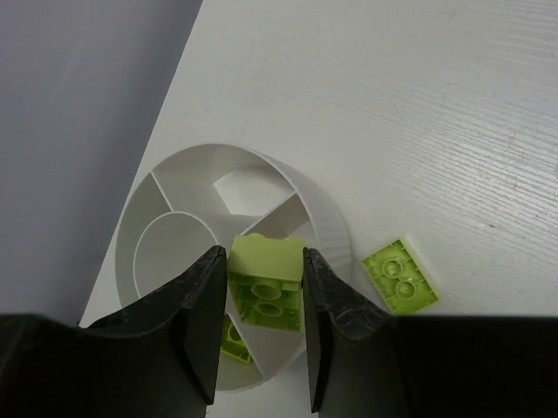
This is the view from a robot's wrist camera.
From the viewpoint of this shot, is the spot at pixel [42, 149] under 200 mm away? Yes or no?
no

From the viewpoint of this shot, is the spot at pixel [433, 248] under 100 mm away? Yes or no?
no

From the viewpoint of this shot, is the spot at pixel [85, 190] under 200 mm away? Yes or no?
no

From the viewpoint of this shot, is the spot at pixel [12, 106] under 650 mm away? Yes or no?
yes

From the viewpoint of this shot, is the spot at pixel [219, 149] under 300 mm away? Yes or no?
yes

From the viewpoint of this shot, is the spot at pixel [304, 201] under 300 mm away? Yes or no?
yes

